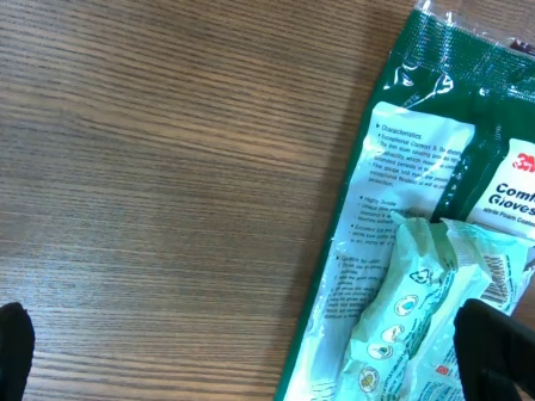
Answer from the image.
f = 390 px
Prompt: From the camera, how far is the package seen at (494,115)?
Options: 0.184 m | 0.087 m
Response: 0.184 m

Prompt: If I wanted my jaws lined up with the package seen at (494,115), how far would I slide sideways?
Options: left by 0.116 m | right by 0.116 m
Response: right by 0.116 m

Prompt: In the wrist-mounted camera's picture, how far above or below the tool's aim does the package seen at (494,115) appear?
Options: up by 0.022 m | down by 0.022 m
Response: up by 0.022 m

